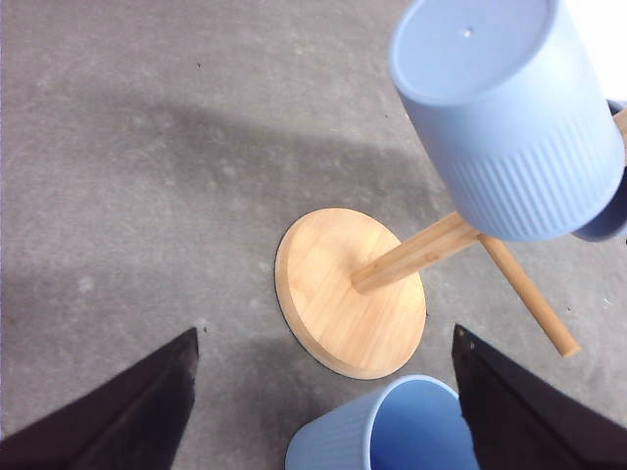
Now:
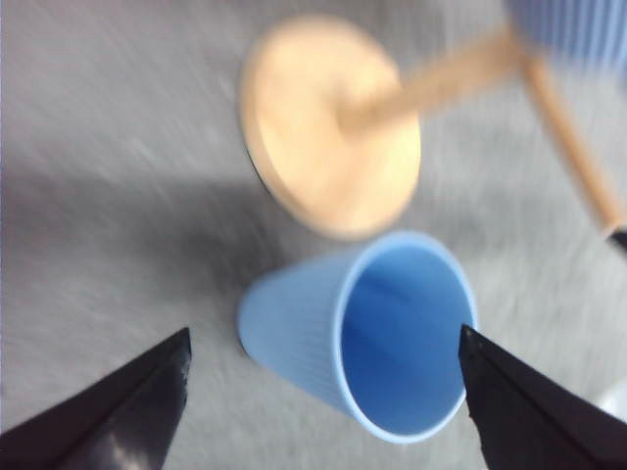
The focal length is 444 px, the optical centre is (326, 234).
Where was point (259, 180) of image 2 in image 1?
[294, 338]
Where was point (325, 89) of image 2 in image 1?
[340, 259]
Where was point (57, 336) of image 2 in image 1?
out of view
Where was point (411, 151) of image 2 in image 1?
[417, 298]
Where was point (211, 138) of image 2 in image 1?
[255, 309]
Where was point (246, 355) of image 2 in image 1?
out of view
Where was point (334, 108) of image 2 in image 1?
[348, 272]
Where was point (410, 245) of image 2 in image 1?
[423, 381]
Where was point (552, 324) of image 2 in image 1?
hidden
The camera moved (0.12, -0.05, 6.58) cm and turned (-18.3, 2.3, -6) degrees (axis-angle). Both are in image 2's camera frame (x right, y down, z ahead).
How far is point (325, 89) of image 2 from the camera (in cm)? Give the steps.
Match in image 1: (340, 259)
Lens distortion: small
With the camera's turn undone = (340, 259) rotated by (18.3, -2.3, 6) degrees = (327, 115)
Parallax in y = 115 - 89 = 26 px
Pixels from centre = 115 - 234 = -119 px
Depth = (focal length · move down - pixels from centre · move ahead) / parallax = (444 · (-0.05) - (-119) · 6.58) / 26 = (-22.2 - (-783.02)) / 26 = 760.82 / 26 = 29.3 cm
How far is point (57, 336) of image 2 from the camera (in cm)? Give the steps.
Match in image 1: out of view, so can't triangulate
Depth ≈ 20.3 cm
